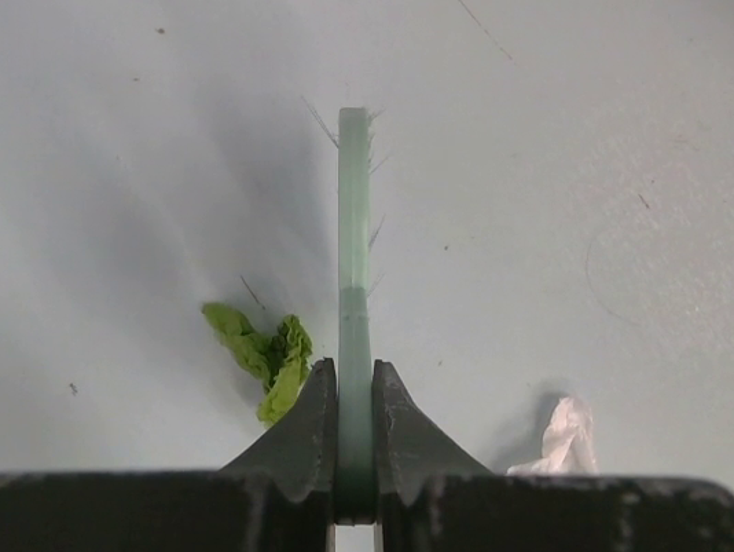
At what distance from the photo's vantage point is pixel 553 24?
0.998ft

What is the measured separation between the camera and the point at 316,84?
1.037 ft

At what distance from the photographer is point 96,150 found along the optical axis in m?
0.329

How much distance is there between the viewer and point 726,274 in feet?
1.036

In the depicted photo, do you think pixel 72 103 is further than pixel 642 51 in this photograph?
Yes

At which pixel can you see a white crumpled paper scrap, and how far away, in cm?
[564, 437], 32.3 cm

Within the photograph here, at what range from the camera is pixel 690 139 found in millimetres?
307

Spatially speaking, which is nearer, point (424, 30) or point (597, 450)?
point (424, 30)

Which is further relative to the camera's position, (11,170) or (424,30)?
(11,170)

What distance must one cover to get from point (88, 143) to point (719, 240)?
38.2 cm

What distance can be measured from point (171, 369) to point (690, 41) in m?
0.363

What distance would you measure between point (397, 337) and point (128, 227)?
18.1 cm

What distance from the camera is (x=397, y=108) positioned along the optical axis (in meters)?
0.315

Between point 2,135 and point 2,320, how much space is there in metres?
0.118

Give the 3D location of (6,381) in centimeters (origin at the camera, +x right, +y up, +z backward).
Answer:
(-24.2, -7.1, -35.4)

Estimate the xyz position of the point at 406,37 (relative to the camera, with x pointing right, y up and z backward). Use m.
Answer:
(0.022, 0.135, -0.310)

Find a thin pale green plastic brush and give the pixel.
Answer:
(355, 237)

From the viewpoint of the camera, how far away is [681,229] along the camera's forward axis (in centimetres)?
31.4

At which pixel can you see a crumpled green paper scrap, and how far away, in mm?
(264, 354), 325 mm

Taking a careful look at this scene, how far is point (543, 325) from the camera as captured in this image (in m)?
0.326
